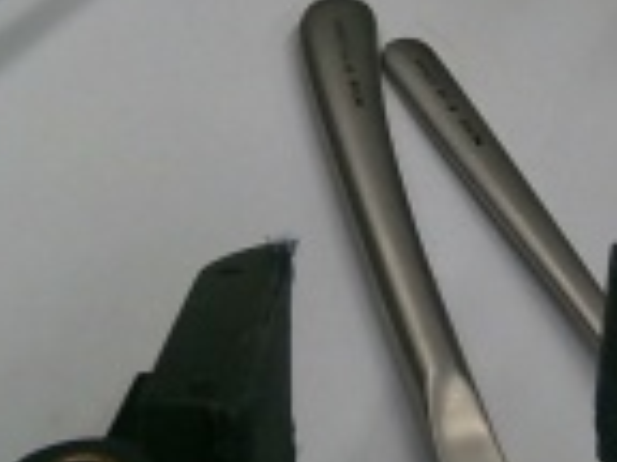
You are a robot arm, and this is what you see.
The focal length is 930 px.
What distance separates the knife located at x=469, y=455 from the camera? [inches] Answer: I'd say 6 inches.
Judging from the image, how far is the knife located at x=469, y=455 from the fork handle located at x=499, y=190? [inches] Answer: Somewhere around 2 inches.
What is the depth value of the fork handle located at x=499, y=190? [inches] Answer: I'd estimate 7 inches.
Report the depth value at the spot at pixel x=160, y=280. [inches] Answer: The camera is 7 inches from the spot at pixel x=160, y=280.
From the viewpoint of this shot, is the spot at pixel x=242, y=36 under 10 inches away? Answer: Yes
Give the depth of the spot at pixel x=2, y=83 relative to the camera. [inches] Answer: 8 inches from the camera.
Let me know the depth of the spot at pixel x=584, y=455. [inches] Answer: That's 6 inches.
